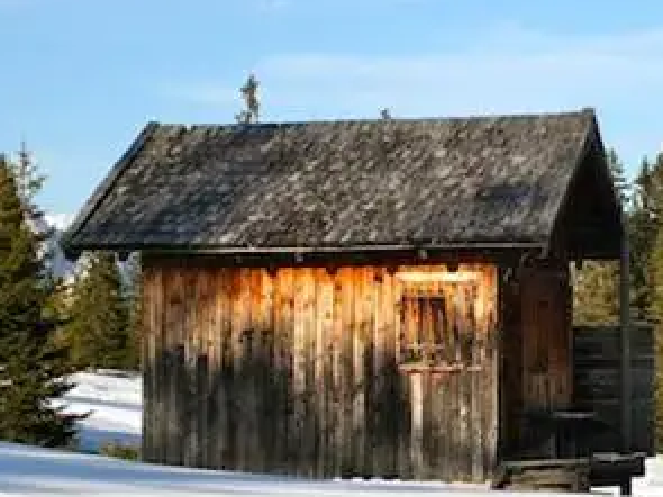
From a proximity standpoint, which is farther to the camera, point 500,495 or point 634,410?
point 634,410

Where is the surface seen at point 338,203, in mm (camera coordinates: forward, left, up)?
(26723, -114, 733)

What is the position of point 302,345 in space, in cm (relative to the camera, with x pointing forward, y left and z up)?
(2676, 48, -158)

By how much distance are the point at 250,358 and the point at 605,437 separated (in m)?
6.29

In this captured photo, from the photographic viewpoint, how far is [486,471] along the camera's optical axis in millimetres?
25373

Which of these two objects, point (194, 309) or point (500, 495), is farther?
point (194, 309)

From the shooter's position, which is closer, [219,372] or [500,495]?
[500,495]

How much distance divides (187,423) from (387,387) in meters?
3.85

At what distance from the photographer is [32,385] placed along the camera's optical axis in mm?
41000

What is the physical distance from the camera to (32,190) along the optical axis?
77340mm

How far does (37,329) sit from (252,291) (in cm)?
1580

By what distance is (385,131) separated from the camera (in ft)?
94.2

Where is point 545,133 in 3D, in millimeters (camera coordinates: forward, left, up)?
(26917, -3536, 1902)

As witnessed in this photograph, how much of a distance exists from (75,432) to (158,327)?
1482 cm

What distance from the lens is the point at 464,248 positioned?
2524 centimetres

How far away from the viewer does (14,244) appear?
4184 centimetres

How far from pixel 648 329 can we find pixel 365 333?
18.1 feet

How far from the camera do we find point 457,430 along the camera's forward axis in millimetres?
25581

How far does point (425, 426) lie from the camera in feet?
84.7

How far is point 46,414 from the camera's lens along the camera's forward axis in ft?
135

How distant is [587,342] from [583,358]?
286 millimetres
